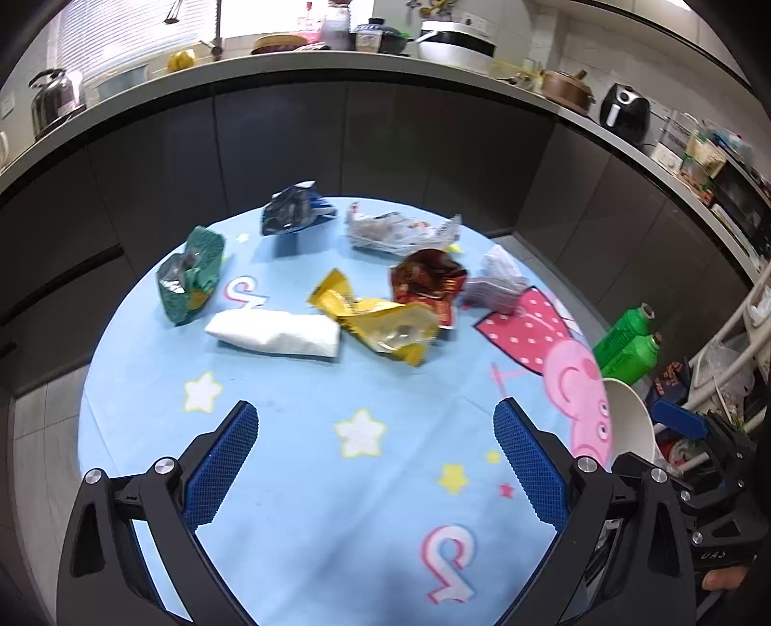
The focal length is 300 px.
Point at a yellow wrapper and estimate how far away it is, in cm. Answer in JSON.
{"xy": [403, 331], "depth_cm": 24.9}
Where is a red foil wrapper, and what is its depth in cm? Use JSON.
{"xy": [427, 277], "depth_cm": 29.2}
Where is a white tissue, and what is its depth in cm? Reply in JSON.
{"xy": [253, 329], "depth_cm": 24.0}
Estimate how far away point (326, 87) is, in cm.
56.0
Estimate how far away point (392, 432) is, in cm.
21.5
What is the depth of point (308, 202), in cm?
29.3
